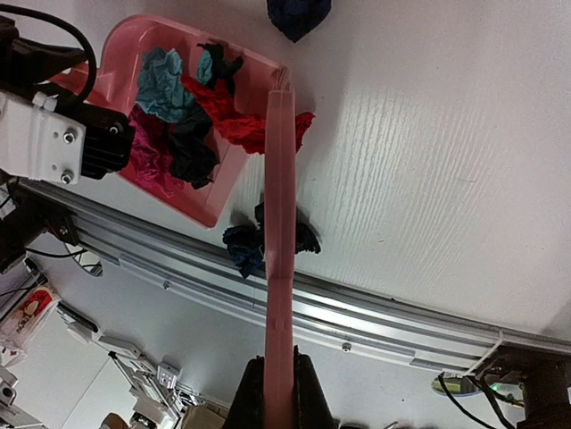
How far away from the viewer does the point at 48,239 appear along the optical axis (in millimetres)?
468

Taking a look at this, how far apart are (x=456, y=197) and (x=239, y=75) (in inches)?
7.29

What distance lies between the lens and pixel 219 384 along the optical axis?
56.0 centimetres

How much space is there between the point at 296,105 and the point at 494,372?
404mm

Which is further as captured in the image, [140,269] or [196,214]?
[140,269]

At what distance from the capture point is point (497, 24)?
0.14 metres

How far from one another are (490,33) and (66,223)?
53.3 centimetres

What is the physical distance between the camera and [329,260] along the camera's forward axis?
28.9cm

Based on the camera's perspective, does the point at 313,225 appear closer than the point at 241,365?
Yes

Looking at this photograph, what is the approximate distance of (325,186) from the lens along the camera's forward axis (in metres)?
0.24

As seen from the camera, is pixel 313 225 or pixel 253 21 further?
pixel 313 225

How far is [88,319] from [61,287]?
10.9 cm

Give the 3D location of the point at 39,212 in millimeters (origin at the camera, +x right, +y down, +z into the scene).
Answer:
(-393, -4, 398)

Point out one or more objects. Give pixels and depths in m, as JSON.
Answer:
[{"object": "long pink brush", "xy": [278, 179], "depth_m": 0.099}]

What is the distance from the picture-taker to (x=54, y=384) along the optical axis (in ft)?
3.55

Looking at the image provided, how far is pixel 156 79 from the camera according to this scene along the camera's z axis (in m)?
0.18

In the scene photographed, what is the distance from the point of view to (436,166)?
0.673 ft

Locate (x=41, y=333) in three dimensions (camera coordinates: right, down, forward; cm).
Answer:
(-106.2, 53.0, 101.5)
